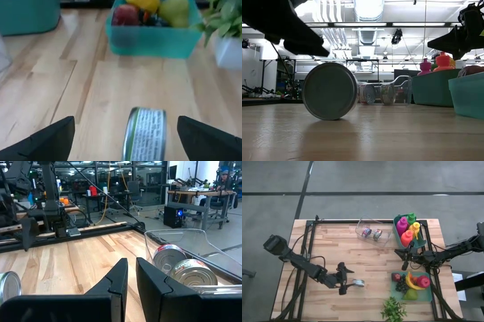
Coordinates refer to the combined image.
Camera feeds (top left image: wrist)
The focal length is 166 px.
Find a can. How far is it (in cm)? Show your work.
Location: (144, 146)
Edges: (123, 144), (164, 148)
Size in pixels = sqrt((164 - 123)**2 + (148 - 144)**2) = 41 px
True size ~ 3.4 cm
Depth = focal length * true size / size in pixels = 166 * 3.4 / 41 = 13.8 cm
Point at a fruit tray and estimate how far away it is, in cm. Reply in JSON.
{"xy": [152, 37], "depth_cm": 31.5}
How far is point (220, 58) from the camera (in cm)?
30.3
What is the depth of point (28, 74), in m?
0.327
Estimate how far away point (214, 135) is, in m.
0.076
